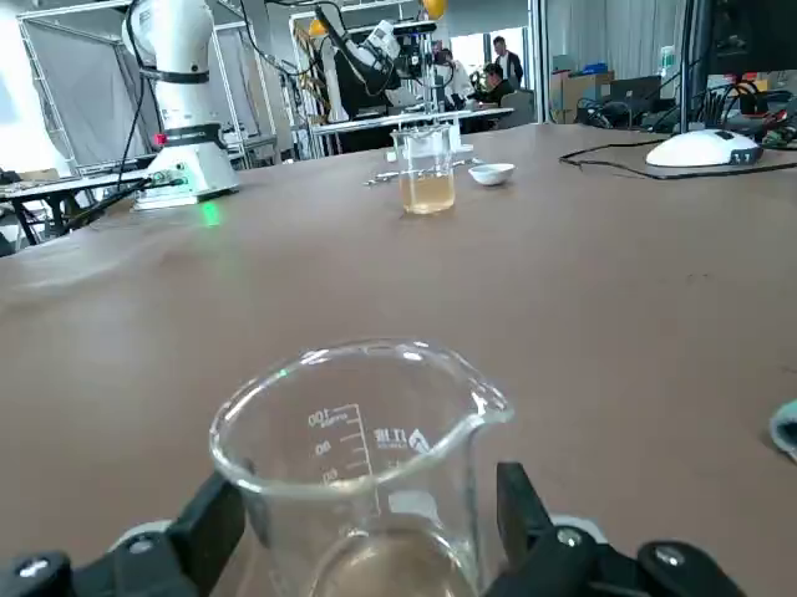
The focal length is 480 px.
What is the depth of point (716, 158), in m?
0.635
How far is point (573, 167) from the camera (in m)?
0.790
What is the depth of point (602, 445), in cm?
18.5
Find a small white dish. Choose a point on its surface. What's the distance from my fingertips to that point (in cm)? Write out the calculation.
Where the fingertips would meet: pixel (373, 469), depth: about 15.6 cm
Small white dish: pixel (491, 174), depth: about 70.1 cm
Forward = object depth - fingertip depth = 70.1 - 15.6 = 54.5 cm
Right of the fingertips: about 14.1 cm
Down from the fingertips: about -23.8 cm
Straight-line distance = sqrt(forward^2 + right^2 + down^2) = sqrt(54.5^2 + 14.1^2 + (-23.8)^2) = 61.1 cm
